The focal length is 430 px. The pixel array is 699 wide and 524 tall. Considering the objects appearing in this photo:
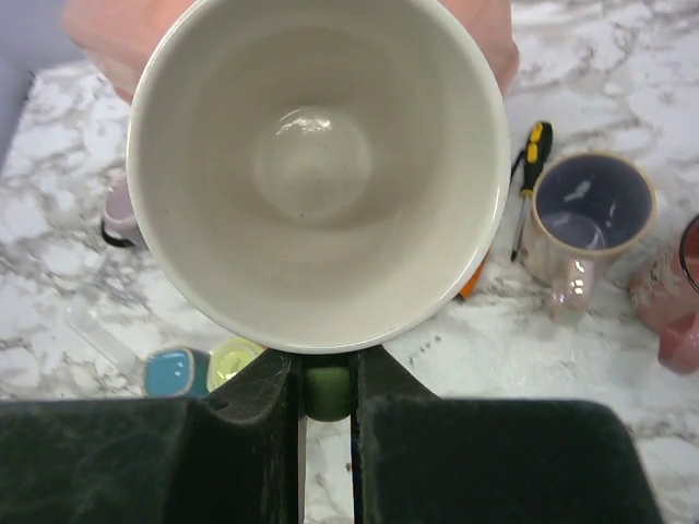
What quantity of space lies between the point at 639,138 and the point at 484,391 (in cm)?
31.0

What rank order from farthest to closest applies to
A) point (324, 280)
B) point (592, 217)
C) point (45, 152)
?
1. point (45, 152)
2. point (592, 217)
3. point (324, 280)

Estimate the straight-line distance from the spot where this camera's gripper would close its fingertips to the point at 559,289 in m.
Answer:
0.302

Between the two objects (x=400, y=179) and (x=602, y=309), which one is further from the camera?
(x=602, y=309)

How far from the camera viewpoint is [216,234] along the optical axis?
0.115m

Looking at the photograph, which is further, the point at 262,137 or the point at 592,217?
the point at 592,217

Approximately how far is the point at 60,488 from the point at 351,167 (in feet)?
0.417

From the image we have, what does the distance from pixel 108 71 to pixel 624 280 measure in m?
0.570

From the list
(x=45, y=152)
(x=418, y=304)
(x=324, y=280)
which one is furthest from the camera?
(x=45, y=152)

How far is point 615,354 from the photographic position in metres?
0.391

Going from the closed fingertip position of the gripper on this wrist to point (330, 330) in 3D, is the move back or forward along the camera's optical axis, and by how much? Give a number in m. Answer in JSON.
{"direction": "back", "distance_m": 0.040}

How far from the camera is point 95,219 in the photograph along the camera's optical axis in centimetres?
61.8

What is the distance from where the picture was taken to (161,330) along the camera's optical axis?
1.743ft

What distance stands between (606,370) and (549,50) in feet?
1.210

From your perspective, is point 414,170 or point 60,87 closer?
point 414,170

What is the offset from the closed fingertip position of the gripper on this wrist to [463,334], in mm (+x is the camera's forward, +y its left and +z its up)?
(284, -118, -51)

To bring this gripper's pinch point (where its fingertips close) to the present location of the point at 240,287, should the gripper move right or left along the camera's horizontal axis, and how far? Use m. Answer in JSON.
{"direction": "left", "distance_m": 0.023}

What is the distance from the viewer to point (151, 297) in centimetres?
55.0

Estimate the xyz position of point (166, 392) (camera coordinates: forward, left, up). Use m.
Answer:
(0.373, 0.164, -0.112)

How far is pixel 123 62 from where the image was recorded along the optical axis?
40.6 cm

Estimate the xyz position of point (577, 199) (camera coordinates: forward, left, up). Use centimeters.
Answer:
(39.4, -20.8, 6.1)

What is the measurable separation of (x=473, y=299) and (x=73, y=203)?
595 mm

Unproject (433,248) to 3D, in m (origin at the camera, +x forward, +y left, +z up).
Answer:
(0.112, -0.021, 0.004)

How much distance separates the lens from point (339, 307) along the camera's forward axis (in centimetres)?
11.5

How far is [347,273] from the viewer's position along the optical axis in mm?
126

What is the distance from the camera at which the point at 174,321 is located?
1.738ft

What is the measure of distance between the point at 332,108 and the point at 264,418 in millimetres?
105
